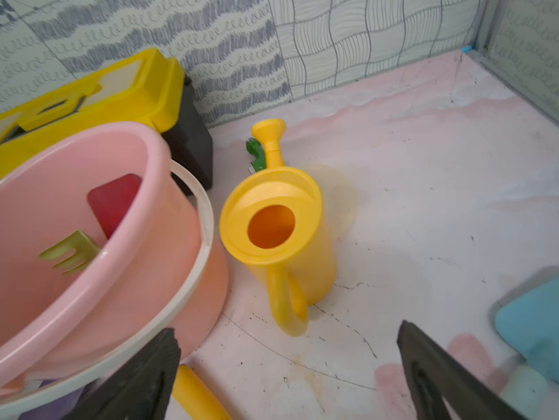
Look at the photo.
the pink bucket located at 40,321 left/right from fingers: 12.3 cm left.
tool tip to the pink bucket located at 40,321 along axis: 1.7 cm.
